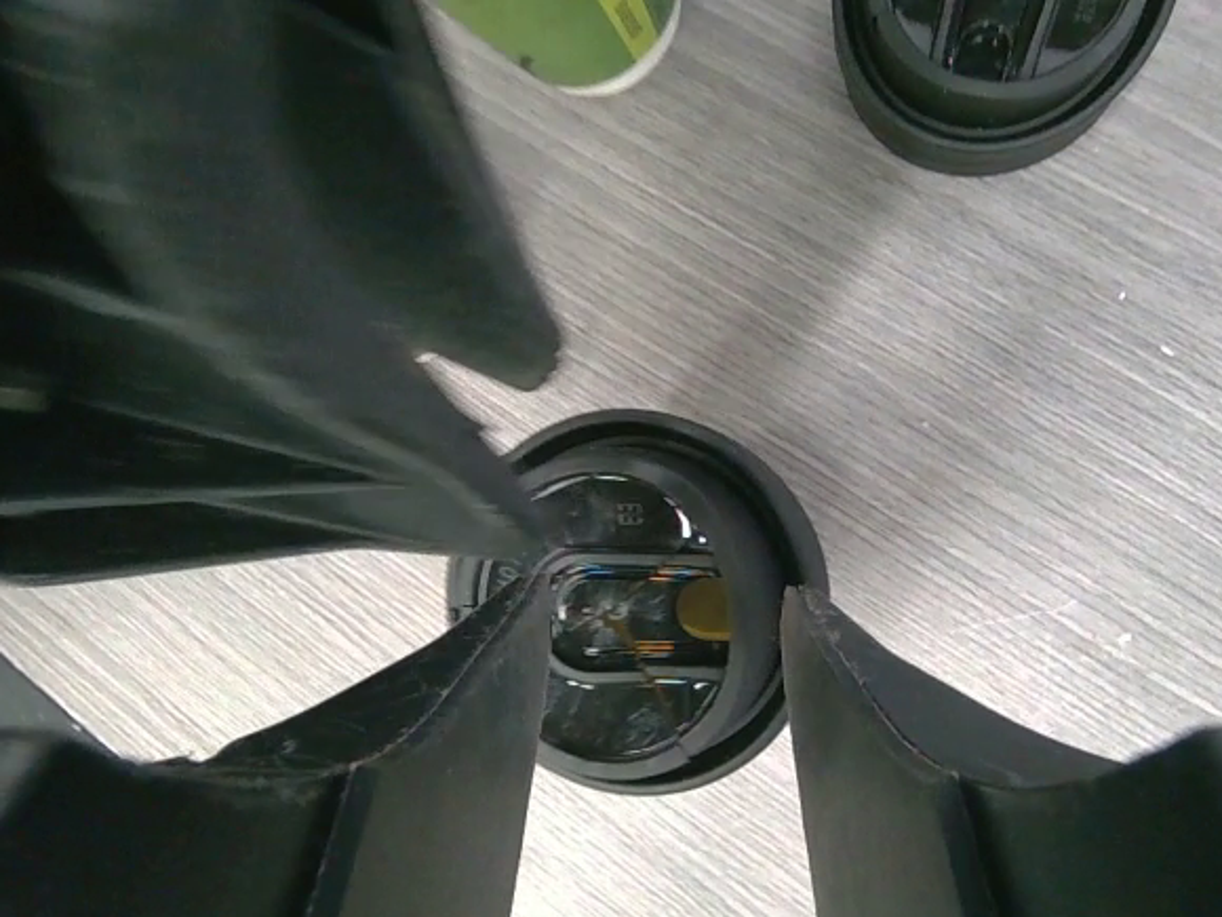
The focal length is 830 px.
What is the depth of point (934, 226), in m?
0.268
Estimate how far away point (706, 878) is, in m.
0.303
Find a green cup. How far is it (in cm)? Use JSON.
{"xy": [593, 47], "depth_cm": 25.1}
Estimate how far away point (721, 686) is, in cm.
16.9
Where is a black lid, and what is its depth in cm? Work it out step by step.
Location: (966, 85)
Opposite edges: (848, 87), (1121, 87)
Size in pixels = 1121 - 848 = 273 px
Actual size: about 7.3 cm
Depth = focal length * actual size / size in pixels = 830 * 7.3 / 273 = 22.2 cm
